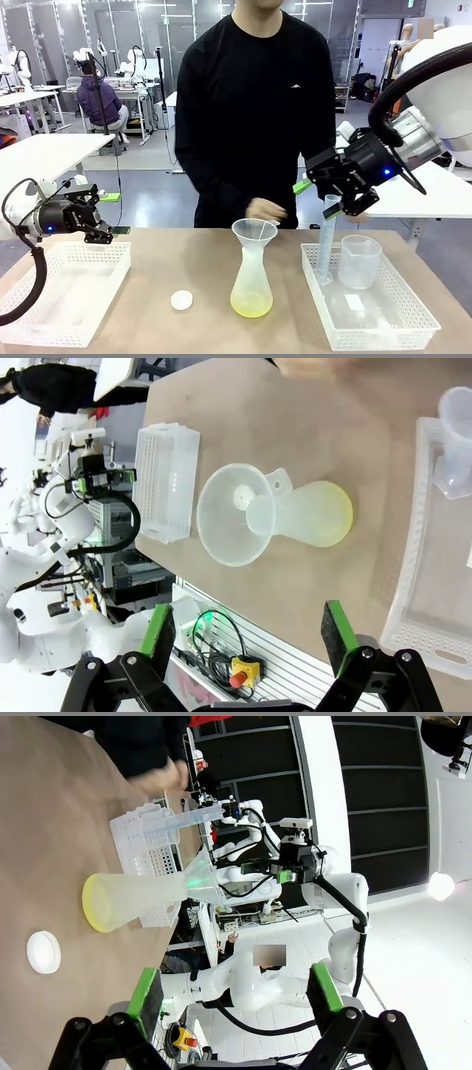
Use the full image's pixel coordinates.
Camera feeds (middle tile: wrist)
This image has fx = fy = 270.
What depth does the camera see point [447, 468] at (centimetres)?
Point [447, 468] sits about 27.5 centimetres away.

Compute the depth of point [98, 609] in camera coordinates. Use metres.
It's 1.710 metres away.

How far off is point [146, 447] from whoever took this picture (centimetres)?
About 70.7 centimetres from the camera.

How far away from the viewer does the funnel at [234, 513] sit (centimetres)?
About 30.5 centimetres.

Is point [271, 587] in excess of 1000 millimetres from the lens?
No.

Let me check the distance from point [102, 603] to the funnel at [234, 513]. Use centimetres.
Best guess: 172.7 centimetres.

